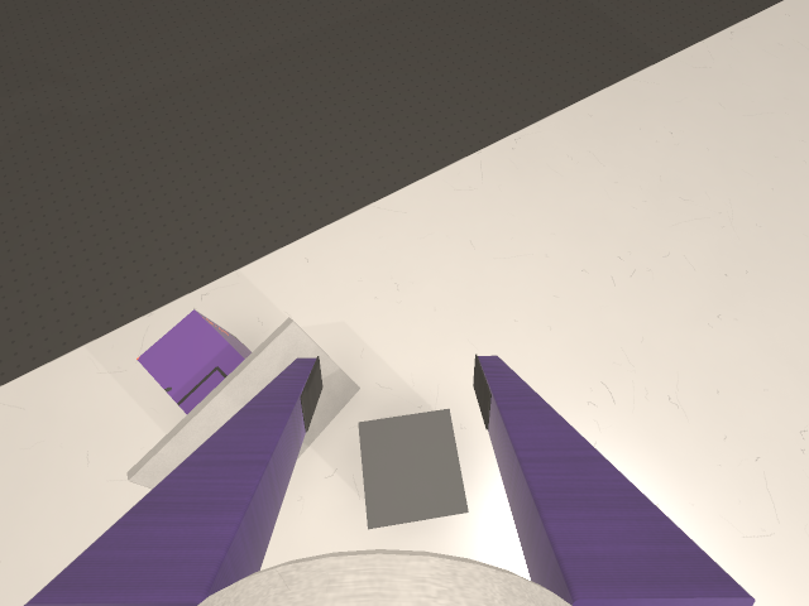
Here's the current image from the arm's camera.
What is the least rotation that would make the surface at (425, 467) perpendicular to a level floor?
90 degrees.
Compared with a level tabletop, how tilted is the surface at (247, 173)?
0 degrees.
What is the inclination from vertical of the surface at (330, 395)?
32 degrees.
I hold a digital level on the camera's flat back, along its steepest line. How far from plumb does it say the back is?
68 degrees.
